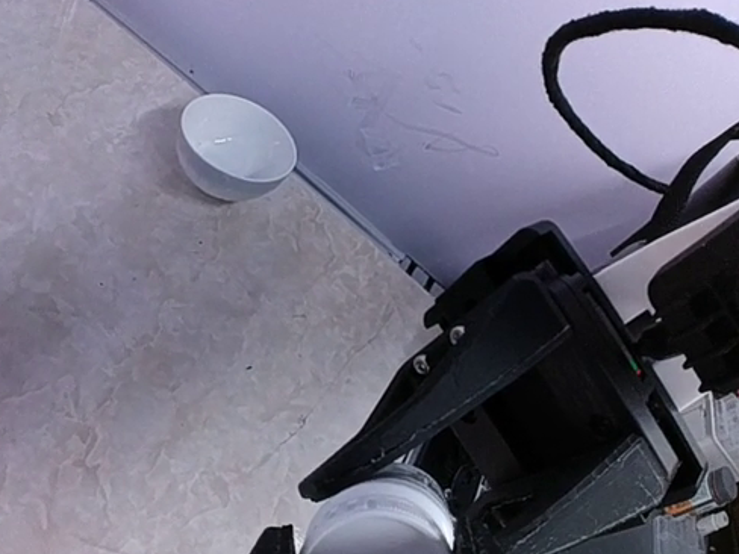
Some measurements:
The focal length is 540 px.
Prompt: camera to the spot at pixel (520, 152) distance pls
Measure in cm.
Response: about 57.3 cm

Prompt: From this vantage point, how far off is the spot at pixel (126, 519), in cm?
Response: about 31.0 cm

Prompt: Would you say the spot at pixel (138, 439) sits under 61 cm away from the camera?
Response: yes

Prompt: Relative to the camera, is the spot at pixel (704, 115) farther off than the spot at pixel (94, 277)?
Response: yes

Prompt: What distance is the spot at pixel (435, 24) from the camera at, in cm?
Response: about 52.9 cm

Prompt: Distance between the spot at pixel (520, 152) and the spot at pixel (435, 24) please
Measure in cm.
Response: about 16.9 cm

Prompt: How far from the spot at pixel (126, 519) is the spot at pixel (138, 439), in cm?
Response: about 6.0 cm

